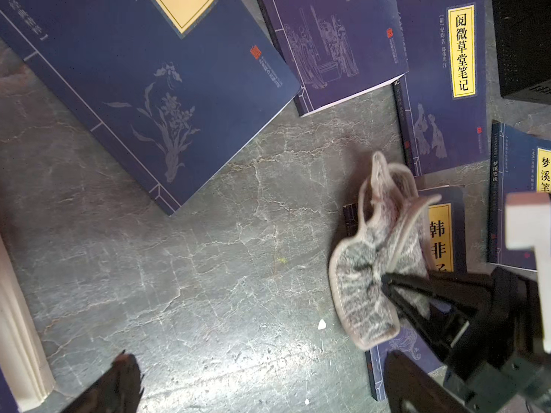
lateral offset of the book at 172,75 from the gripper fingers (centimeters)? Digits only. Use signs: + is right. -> -6.2
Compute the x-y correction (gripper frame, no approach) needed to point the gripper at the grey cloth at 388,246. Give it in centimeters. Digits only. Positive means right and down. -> [10.9, 2.7]
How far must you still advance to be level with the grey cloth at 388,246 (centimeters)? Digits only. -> 12.2
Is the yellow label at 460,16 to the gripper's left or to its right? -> right
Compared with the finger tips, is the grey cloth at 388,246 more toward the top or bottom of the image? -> top
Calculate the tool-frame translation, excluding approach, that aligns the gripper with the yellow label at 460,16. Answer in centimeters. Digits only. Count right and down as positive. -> [23.2, -15.7]
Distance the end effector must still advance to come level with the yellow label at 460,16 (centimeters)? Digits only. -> 30.1
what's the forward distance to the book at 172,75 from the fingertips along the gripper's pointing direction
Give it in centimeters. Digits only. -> 13.7
